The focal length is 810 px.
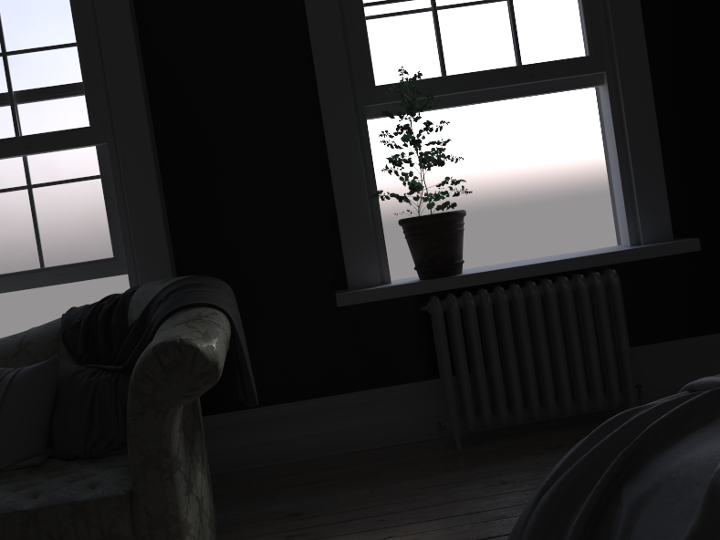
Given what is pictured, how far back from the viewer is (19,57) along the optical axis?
14.3 feet

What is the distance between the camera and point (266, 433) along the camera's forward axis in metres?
4.57

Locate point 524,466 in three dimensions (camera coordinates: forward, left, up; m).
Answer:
(3.84, -0.78, -0.93)

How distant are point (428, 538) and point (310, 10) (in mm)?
2787

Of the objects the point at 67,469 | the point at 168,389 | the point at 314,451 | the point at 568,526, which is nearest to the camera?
the point at 568,526

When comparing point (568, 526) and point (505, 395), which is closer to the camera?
point (568, 526)

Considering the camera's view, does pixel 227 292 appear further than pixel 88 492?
Yes

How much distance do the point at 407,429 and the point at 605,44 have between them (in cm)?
243

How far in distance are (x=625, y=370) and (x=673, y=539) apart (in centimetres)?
280

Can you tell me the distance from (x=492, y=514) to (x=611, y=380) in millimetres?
1317

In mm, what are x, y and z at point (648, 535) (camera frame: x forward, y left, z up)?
(1669, -595, -549)

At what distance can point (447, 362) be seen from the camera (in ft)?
13.8

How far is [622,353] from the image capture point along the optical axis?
428 centimetres

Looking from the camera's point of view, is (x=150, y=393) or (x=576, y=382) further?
(x=576, y=382)

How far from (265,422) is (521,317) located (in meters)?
1.54

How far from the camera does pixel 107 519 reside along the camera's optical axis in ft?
9.50

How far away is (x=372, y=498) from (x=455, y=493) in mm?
390

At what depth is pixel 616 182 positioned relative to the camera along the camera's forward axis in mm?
4579

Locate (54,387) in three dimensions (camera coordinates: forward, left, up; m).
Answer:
(3.54, 1.32, -0.51)

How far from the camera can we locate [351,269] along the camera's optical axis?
443 cm

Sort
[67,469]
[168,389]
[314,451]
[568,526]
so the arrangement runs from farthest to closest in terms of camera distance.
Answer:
1. [314,451]
2. [67,469]
3. [168,389]
4. [568,526]

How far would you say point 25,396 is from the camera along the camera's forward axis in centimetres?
346

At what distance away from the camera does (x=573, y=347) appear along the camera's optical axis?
4.26m
